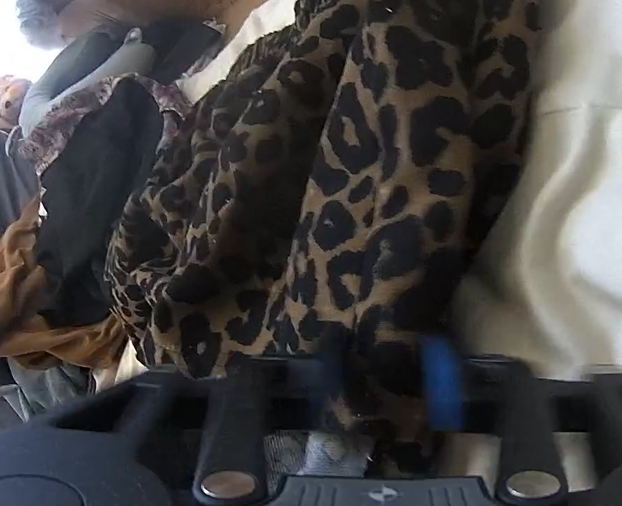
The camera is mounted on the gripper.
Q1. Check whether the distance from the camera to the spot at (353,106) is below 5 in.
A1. nope

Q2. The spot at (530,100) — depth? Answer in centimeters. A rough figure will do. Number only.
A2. 18

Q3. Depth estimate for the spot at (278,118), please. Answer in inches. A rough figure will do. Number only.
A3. 10

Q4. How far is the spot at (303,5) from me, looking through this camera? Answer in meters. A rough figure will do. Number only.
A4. 0.30

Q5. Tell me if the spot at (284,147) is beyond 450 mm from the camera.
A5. nope

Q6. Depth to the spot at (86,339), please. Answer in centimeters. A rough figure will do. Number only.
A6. 56

